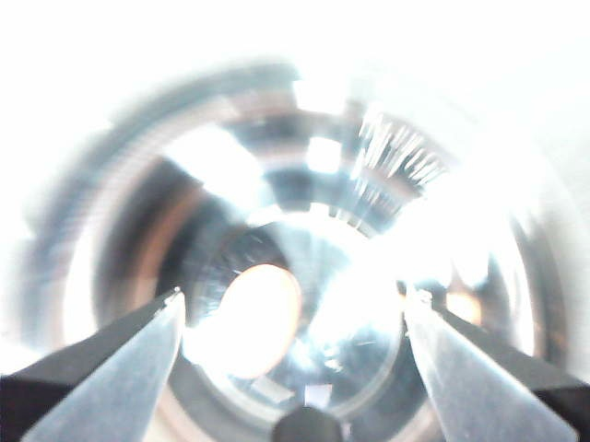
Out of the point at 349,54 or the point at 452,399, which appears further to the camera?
the point at 349,54

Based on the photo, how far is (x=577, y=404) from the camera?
2.39 inches

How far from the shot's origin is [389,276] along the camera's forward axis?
283 millimetres

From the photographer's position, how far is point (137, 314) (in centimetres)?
10.3

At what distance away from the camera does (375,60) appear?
11.31 inches

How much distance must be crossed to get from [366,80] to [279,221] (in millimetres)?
109

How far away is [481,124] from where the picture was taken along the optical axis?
282 millimetres

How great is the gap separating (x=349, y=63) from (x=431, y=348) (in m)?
0.228

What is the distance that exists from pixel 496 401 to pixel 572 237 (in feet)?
0.644

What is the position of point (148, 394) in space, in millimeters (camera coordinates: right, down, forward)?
(-33, 37, 89)

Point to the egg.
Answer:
(256, 318)

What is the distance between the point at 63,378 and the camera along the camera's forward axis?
0.198 feet

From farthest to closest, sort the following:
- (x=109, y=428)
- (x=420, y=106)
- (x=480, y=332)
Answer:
(x=420, y=106) → (x=480, y=332) → (x=109, y=428)

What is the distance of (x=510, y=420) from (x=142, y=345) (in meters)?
0.075

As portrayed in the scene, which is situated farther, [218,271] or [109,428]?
[218,271]

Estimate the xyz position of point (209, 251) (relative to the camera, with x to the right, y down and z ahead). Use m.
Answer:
(-0.060, 0.021, 0.269)

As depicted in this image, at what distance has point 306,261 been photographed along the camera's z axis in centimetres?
28.7

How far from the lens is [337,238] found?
28.7 cm
